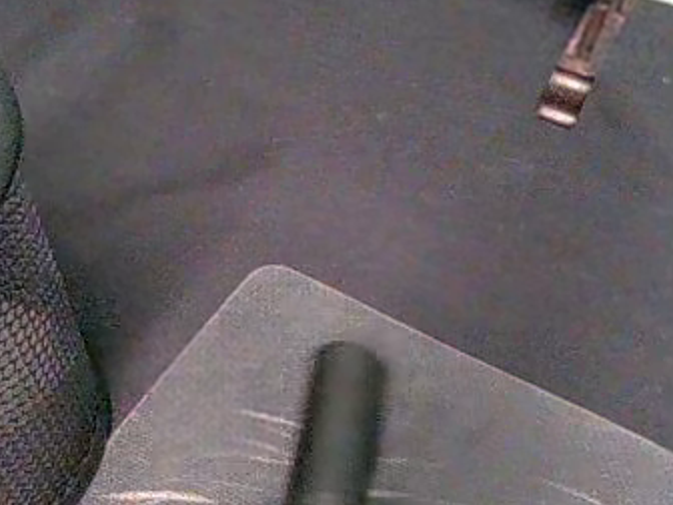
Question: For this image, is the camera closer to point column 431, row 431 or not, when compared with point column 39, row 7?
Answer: yep

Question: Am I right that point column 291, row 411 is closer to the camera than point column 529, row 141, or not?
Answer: yep

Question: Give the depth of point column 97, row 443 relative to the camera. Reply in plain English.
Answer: Close to 7.6 inches.

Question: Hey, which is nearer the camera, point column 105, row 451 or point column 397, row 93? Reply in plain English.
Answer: Point column 105, row 451.

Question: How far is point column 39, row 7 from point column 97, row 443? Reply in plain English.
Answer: That's roughly 8.1 inches.

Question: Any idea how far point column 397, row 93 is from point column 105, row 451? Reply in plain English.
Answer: Roughly 6.7 inches in a straight line.

